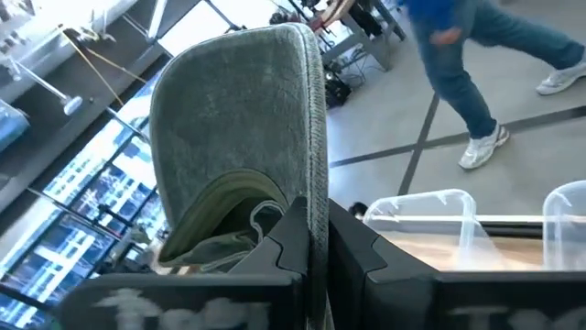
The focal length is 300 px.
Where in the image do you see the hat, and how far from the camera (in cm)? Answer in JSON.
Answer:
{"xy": [248, 137], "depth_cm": 17.3}

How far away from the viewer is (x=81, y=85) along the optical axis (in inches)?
146.33

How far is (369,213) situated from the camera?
1.734ft

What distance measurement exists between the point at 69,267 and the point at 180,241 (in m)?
4.478

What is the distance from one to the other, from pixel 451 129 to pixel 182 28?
3725 mm

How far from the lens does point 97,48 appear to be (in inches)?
148.62

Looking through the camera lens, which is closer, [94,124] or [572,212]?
[572,212]

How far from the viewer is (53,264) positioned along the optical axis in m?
3.541

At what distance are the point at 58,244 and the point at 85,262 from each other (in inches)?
14.92

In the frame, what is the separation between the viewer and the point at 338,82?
12.114 ft

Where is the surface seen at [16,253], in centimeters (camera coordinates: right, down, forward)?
(-316.9, 102.6, 342.0)

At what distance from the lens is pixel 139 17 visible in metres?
3.959

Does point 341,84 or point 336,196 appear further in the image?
point 341,84

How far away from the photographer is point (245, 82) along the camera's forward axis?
0.161m

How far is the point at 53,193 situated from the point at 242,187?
4.438 metres

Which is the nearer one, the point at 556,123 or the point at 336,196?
the point at 556,123

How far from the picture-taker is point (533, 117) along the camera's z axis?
165.4 centimetres

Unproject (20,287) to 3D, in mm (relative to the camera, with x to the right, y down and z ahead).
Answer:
(-3123, 1417, 3419)
